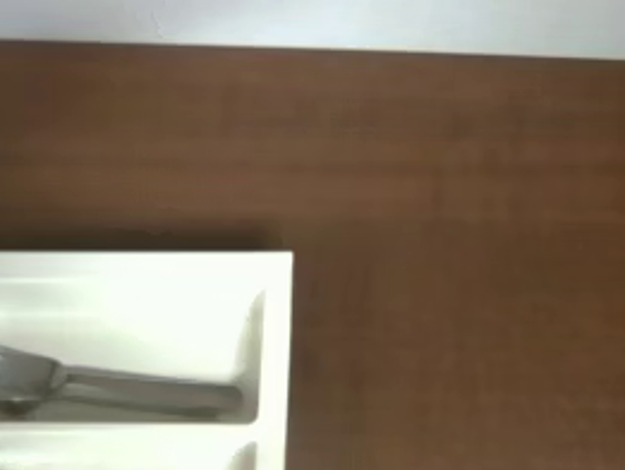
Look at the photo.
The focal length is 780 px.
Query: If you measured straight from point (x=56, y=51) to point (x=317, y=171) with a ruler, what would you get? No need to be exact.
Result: Approximately 248 mm.
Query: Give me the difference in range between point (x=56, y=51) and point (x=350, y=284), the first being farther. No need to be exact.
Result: The gap is 107 mm.
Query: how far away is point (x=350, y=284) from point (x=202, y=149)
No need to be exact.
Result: It's about 164 mm.
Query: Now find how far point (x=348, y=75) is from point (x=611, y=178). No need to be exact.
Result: Around 227 mm, point to point.
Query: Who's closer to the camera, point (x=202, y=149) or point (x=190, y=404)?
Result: Point (x=190, y=404) is the nearer one.
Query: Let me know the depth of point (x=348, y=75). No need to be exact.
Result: Point (x=348, y=75) sits about 644 mm away.
